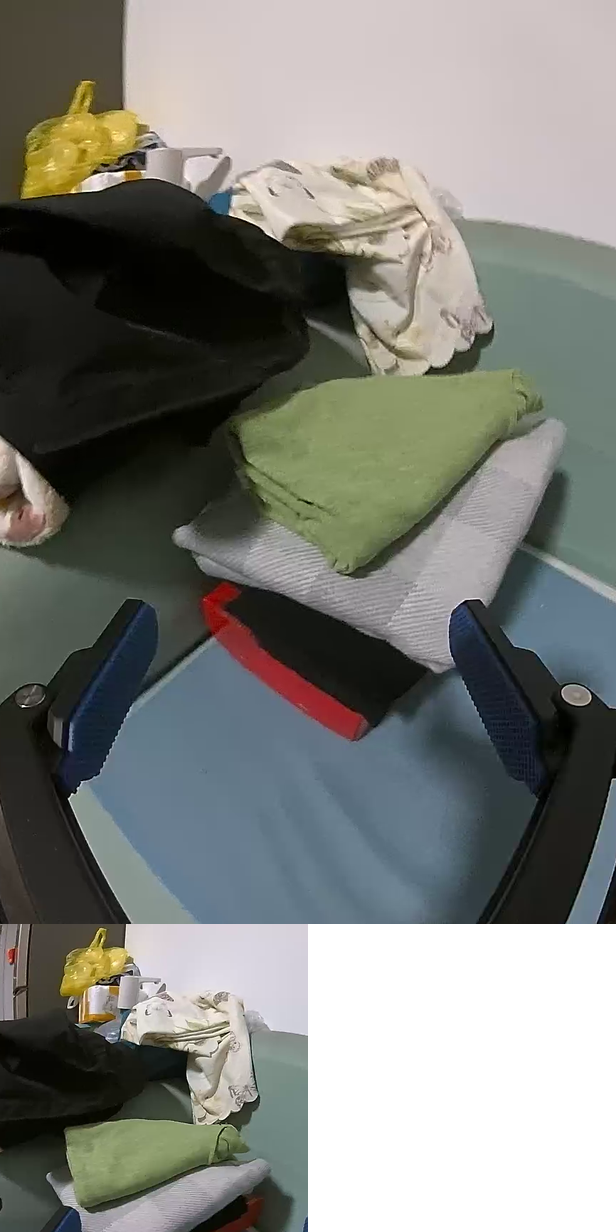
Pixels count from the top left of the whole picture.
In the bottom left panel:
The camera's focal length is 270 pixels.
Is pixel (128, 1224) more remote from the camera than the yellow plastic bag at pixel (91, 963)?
no

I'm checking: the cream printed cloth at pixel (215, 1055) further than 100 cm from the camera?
no

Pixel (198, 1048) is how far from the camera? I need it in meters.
0.613 m

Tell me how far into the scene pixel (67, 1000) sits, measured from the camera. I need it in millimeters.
1207 mm

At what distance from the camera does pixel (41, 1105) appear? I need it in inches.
16.2 in

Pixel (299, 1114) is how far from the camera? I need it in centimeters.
48.0 cm

